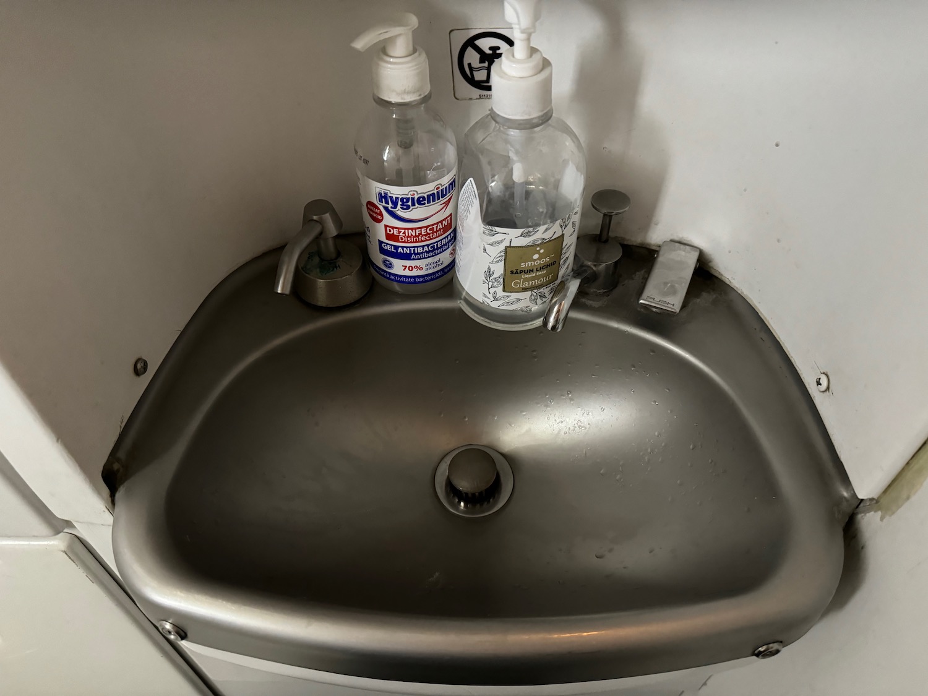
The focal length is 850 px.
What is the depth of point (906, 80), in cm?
41.0
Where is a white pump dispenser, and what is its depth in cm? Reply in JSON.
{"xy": [404, 166], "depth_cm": 52.3}
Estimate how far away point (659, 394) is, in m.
0.54
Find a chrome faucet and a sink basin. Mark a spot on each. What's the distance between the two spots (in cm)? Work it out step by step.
Chrome faucet: at (590, 261), depth ≈ 54.4 cm
Sink basin: at (516, 588), depth ≈ 51.7 cm
Offset across the image ≈ 20.7 cm
Depth offset = 54.4 - 51.7 = 2.7 cm
Total distance = sqrt(offset across the image^2 + depth offset^2) = sqrt(20.7^2 + 2.7^2) = 20.9 cm
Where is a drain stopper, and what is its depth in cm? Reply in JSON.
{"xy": [473, 476], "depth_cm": 54.4}
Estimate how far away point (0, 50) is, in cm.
39.0
